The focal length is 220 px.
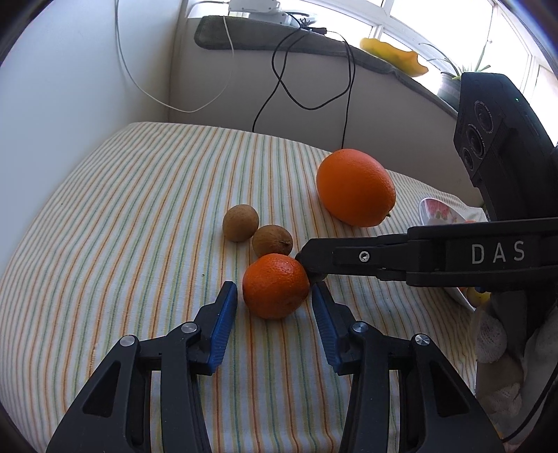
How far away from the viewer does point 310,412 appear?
8.2 cm

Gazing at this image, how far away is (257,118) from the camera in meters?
0.413

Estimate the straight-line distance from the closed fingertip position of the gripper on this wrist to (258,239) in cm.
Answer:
3.2

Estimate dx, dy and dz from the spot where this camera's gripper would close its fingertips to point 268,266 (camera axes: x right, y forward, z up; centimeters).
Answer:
(-0.3, -2.3, 1.7)

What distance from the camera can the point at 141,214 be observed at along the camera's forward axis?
0.142m

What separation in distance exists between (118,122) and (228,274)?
11.41 inches

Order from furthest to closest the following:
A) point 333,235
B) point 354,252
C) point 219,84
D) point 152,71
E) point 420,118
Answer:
point 420,118, point 219,84, point 152,71, point 333,235, point 354,252

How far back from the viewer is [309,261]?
0.117 m

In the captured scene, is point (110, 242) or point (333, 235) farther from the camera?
point (333, 235)

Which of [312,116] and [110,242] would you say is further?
[312,116]

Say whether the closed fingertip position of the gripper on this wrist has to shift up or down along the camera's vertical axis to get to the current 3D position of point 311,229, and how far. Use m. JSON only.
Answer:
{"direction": "up", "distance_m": 0.037}

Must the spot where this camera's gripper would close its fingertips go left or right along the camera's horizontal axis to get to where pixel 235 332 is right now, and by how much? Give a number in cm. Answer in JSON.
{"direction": "left", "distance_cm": 2.1}

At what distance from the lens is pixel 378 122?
41.7 cm

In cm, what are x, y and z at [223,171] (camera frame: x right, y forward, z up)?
(-5.0, 19.8, 5.9)

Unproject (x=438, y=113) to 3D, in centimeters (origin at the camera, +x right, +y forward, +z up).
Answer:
(42.9, 37.1, 31.1)

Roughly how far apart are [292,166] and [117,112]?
26.6cm

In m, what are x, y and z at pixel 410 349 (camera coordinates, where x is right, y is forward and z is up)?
(0.052, 0.060, -0.045)

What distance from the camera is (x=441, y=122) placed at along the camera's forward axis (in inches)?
15.29

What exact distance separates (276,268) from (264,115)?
1.338 ft

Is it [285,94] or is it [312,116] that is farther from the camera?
[312,116]

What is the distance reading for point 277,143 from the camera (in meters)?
0.262

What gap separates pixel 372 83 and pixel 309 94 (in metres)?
0.146

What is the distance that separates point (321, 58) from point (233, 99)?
0.663 ft

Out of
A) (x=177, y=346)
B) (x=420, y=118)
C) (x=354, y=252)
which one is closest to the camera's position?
(x=177, y=346)

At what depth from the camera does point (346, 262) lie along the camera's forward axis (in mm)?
94

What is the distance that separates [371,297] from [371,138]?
17.54 inches

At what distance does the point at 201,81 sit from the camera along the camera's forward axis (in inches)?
13.59
